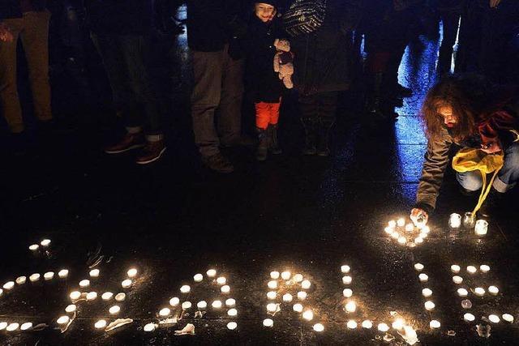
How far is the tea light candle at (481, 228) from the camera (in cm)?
381.2
